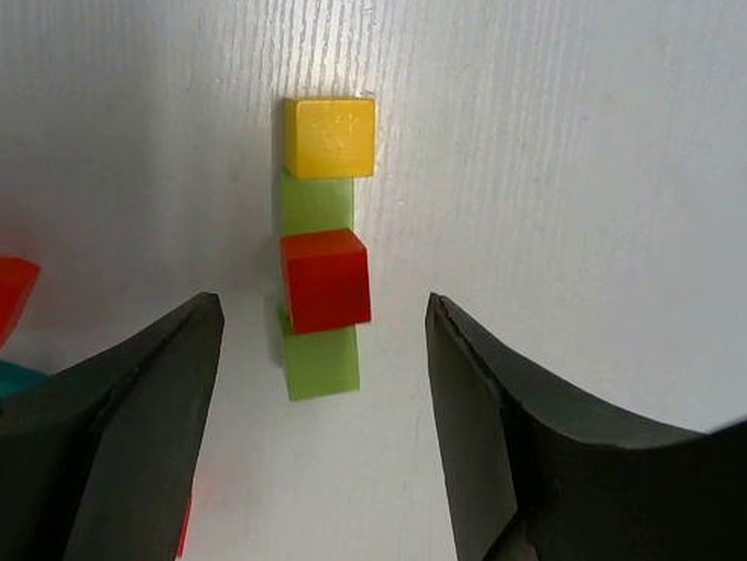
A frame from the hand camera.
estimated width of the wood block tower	3cm.
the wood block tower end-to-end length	10cm.
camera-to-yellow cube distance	18cm.
